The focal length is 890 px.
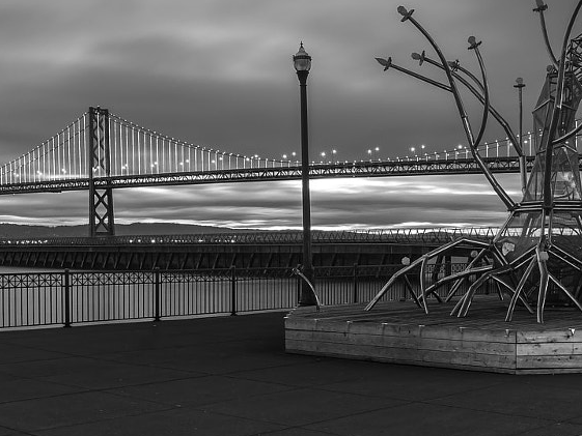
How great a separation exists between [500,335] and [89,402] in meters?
4.97

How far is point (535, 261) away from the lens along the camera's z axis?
1302 cm

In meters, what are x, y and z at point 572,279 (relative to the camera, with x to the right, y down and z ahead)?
(4.55, 0.99, 13.96)

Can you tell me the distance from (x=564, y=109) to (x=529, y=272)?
2911 millimetres

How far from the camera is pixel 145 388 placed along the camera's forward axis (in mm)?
10779

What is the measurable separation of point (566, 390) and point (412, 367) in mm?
2636

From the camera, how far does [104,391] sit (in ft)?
34.9

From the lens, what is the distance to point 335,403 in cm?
950

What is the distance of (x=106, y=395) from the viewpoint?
10441 millimetres

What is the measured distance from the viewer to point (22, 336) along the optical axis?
55.8ft

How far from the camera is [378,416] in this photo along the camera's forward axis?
8.71 meters

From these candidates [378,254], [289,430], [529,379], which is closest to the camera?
[289,430]

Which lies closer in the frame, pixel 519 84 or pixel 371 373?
pixel 371 373

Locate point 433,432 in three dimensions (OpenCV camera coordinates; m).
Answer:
(1.29, 1.92, 7.92)

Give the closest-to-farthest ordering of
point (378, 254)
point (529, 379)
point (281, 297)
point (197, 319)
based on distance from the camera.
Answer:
point (529, 379) < point (197, 319) < point (281, 297) < point (378, 254)

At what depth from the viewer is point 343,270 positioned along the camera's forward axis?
949 inches

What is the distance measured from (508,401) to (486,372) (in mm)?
1908

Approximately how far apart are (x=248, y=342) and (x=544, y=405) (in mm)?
7196

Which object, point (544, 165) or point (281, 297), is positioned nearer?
point (544, 165)

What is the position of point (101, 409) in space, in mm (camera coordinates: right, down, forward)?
(-1941, 1994, 9571)

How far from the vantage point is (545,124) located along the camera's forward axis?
45.4 ft

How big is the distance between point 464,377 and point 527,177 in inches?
174

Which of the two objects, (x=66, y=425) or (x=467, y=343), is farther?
(x=467, y=343)
